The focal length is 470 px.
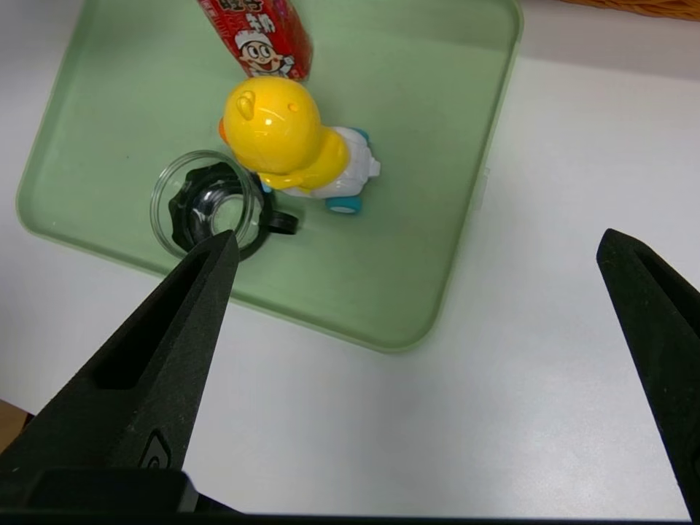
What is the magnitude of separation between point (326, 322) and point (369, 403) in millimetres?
64

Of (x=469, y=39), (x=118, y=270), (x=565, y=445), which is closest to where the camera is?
(x=565, y=445)

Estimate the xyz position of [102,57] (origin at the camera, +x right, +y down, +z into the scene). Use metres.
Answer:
(-0.221, -0.184, 0.434)

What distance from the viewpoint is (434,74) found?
0.34 meters

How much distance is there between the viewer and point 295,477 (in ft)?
1.09

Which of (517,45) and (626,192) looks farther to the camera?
(517,45)

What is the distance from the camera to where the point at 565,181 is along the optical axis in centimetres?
30.8

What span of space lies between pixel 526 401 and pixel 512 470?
44 mm

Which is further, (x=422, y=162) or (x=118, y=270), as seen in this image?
(x=118, y=270)

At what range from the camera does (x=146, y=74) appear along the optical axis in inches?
16.43

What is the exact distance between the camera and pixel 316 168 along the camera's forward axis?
0.30 m

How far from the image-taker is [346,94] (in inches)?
14.17

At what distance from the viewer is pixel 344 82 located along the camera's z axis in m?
0.36

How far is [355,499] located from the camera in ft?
1.04

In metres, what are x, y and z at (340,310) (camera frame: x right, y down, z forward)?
(-0.006, 0.034, 0.338)

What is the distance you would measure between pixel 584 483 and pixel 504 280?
13.4 cm

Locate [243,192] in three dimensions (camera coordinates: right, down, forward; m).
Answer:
(-0.070, -0.046, 0.319)

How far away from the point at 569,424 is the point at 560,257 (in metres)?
0.11

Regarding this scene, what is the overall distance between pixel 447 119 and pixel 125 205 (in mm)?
271

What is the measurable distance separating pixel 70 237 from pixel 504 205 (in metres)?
0.36

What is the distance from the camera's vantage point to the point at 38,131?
0.43 meters

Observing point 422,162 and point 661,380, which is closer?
point 661,380

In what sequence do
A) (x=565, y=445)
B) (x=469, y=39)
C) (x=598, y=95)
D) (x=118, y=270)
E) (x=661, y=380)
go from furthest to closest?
(x=118, y=270), (x=469, y=39), (x=598, y=95), (x=565, y=445), (x=661, y=380)
